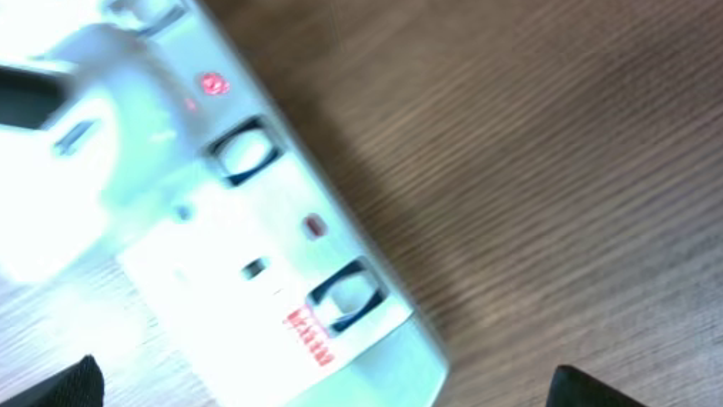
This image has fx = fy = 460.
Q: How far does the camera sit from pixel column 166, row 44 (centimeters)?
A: 13.9
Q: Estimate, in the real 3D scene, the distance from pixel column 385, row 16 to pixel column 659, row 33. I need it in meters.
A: 0.081
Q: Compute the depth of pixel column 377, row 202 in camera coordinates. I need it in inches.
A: 6.2
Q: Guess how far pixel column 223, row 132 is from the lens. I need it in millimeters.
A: 139
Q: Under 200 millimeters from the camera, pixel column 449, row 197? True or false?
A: true
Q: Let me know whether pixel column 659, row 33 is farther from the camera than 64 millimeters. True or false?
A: true
